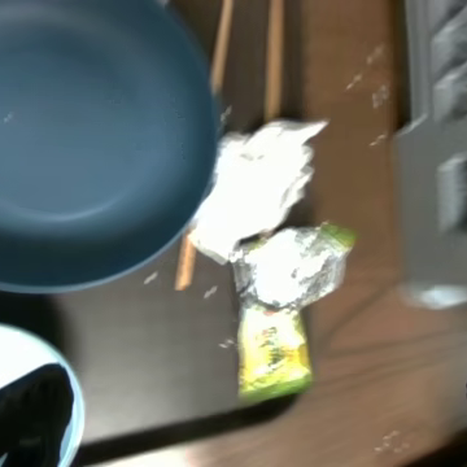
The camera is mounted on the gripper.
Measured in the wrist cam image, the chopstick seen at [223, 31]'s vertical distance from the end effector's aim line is 3 inches up.
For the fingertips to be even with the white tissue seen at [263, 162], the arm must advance 10 inches.
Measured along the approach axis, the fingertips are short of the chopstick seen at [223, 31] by 12 inches.
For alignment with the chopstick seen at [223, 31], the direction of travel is left.
